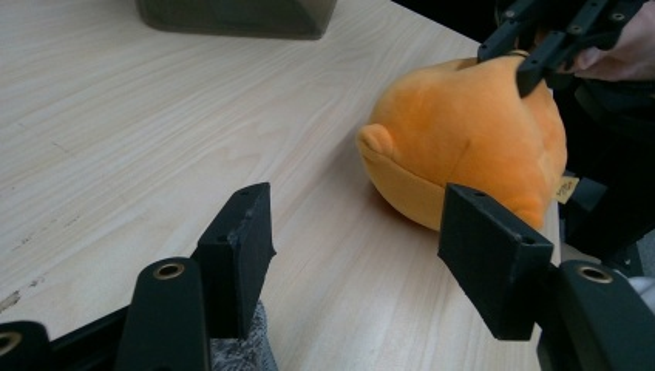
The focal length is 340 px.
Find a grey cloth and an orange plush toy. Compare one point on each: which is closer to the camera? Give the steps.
Grey cloth: pixel (240, 354), depth ≈ 13.9 cm
Orange plush toy: pixel (453, 132), depth ≈ 18.2 cm
Compare the depths: 13.9 < 18.2
Closer: grey cloth
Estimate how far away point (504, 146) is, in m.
0.175
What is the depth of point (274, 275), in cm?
18.8
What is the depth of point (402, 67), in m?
0.402
